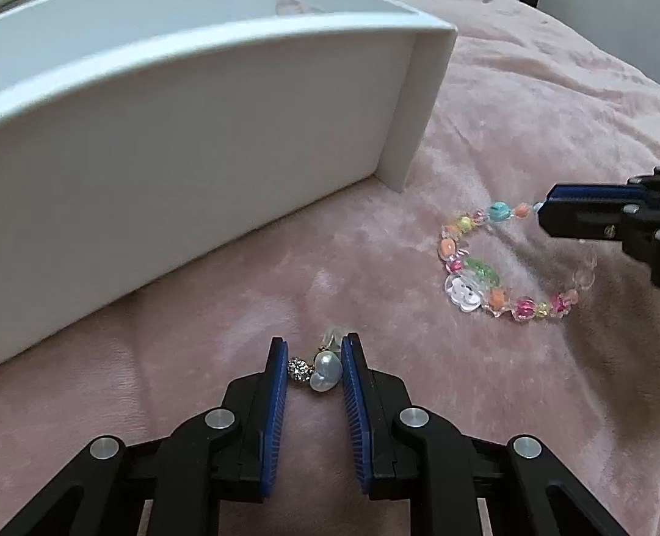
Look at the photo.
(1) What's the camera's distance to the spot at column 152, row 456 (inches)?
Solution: The spot at column 152, row 456 sits 2.7 in from the camera.
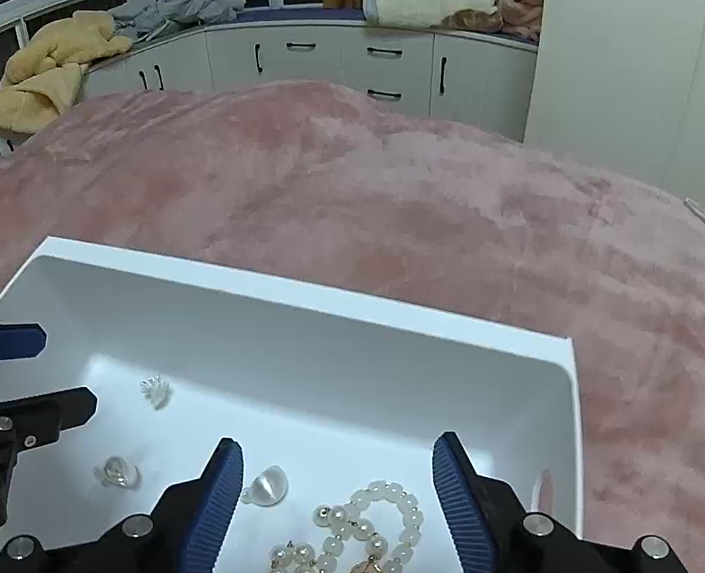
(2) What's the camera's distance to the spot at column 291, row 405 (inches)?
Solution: The spot at column 291, row 405 sits 9.2 in from the camera.
